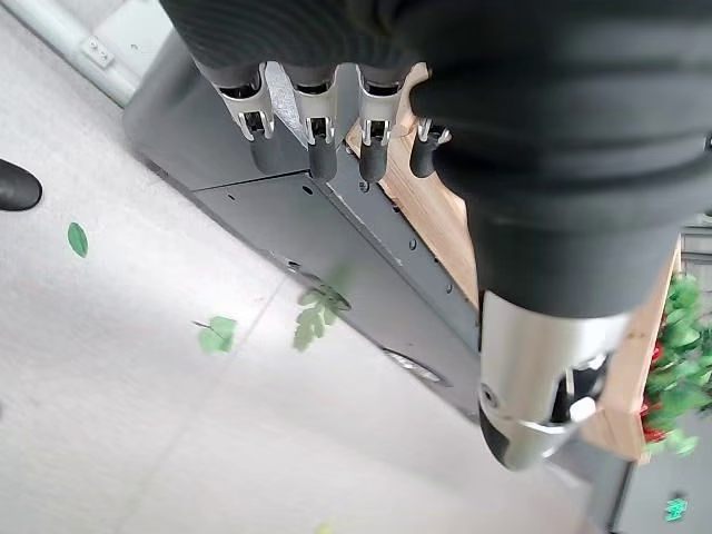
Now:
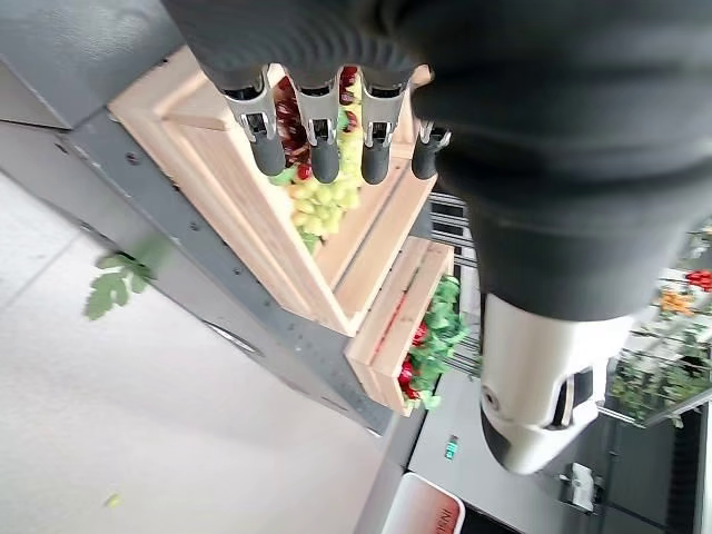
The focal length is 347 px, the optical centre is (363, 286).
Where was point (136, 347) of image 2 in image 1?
[331, 377]
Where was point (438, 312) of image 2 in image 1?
[678, 322]
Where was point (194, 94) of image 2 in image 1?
hidden
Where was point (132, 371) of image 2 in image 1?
[330, 399]
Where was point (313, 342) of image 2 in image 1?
hidden
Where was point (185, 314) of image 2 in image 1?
[367, 344]
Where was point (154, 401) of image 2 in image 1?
[347, 429]
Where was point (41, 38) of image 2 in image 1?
hidden
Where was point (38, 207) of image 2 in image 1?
[259, 258]
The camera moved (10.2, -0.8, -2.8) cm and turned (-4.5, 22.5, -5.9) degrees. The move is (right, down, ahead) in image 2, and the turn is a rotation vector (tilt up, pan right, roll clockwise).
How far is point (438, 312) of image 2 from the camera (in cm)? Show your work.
In image 1: (678, 322)
Lens distortion: small
Without the rotation = (678, 322) rotated by (4.5, -22.5, 5.9) degrees = (484, 309)
Parallax in x = 484 - 438 = 46 px
Pixels from centre = 484 - 363 = 121 px
Depth = (focal length * move right - pixels from centre * move ahead) / parallax = (347 * 10.2 - 121 * (-2.8)) / 46 = (3539.4 - (-338.8)) / 46 = 3878.2 / 46 = 84.3 cm
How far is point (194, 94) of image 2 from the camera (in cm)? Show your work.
In image 1: hidden, so can't triangulate
Depth ≈ 27.3 cm
